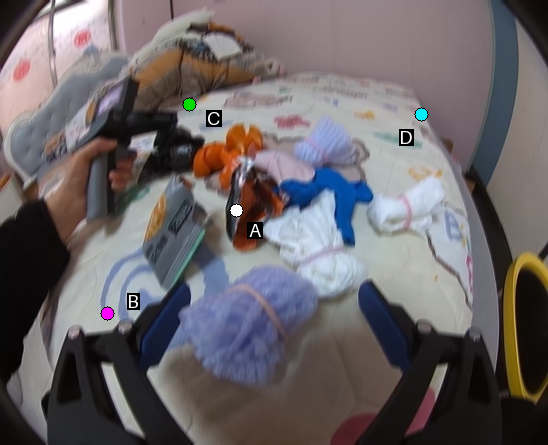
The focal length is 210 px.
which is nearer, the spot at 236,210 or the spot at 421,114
spot at 236,210

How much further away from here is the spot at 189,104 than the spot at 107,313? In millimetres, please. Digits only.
773

